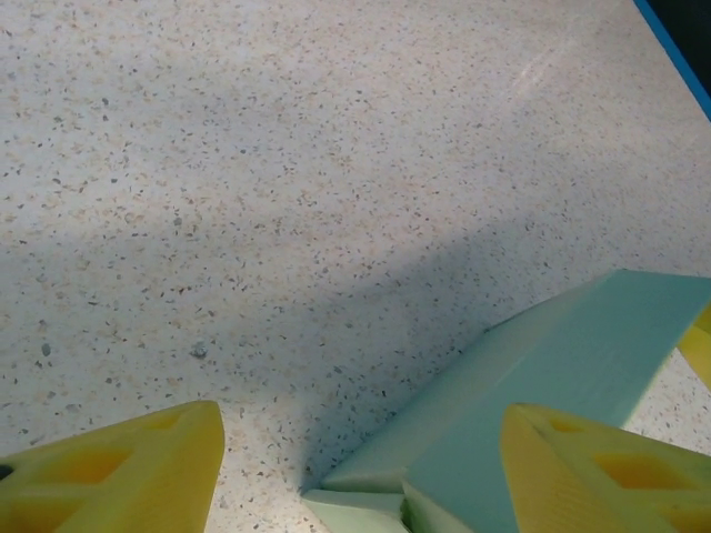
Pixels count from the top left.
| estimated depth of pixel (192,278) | 22.5 centimeters. |
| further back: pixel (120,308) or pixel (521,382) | Pixel (120,308). |
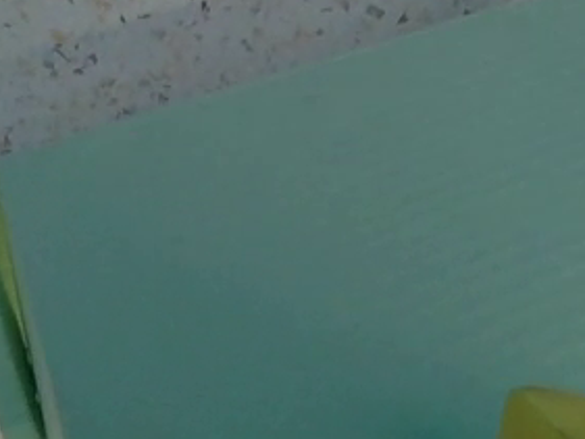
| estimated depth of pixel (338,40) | 20.5 centimeters. |
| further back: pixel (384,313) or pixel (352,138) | Pixel (352,138). |
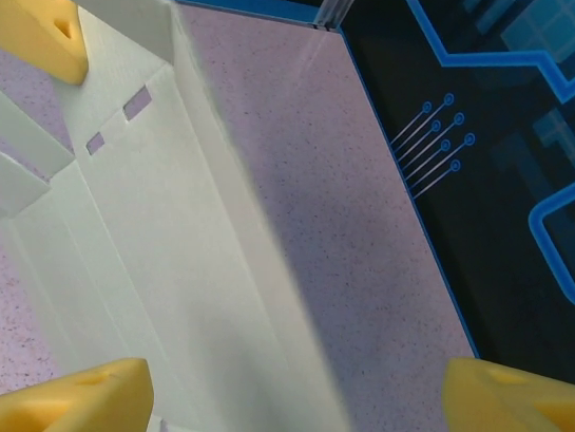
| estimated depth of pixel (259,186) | 56.0 centimeters. |
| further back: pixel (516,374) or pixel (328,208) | Pixel (328,208). |
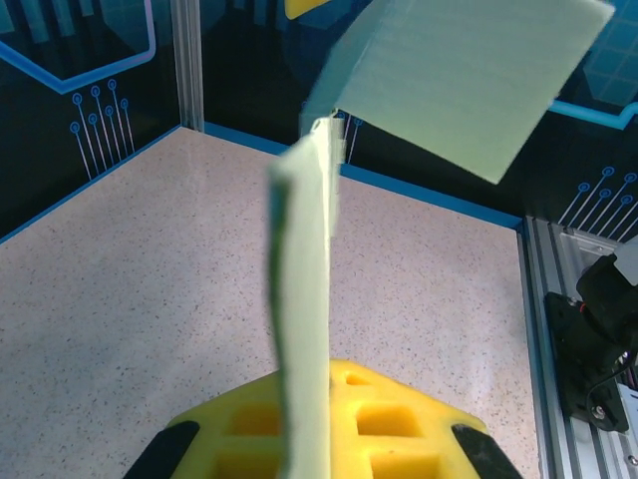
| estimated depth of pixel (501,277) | 60.7 centimeters. |
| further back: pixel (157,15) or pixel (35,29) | Pixel (157,15). |
